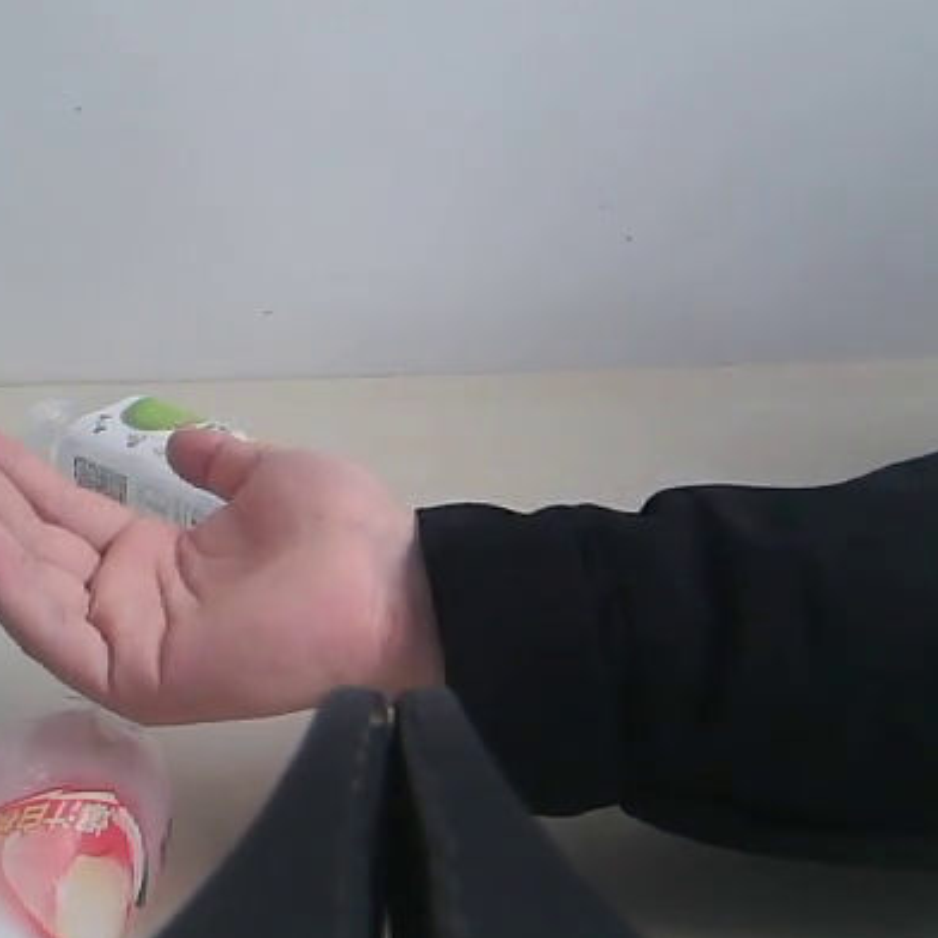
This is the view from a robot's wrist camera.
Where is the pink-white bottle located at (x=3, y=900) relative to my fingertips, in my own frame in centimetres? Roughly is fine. left: 9 cm, down: 14 cm, forward: 14 cm
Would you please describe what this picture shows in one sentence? A person's arm reaches in from the right with the palm turned up, near two drinks lying on a pale surface, with the dark jaws of a gripper in the foreground.
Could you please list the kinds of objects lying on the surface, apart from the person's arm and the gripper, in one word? Bottles
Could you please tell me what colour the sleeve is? Black
